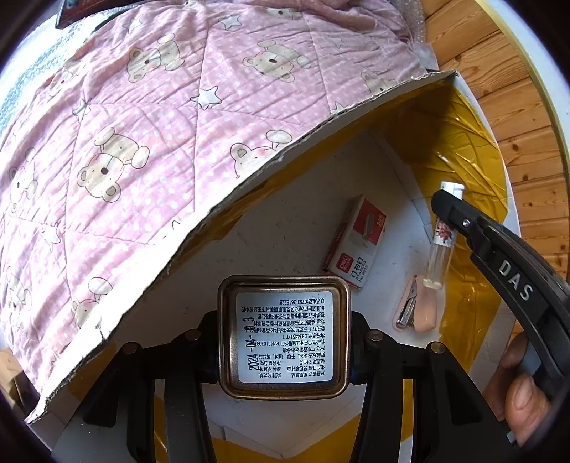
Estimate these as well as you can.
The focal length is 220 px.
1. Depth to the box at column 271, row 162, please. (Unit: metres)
0.041 m, roughly.
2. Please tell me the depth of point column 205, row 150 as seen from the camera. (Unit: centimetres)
15.2 cm from the camera.
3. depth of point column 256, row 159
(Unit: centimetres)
About 16.2 cm from the camera.
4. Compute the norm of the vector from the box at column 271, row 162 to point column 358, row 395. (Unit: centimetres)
25.4 cm
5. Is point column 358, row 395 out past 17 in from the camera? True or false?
False.
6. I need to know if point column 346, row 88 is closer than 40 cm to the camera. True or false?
True.
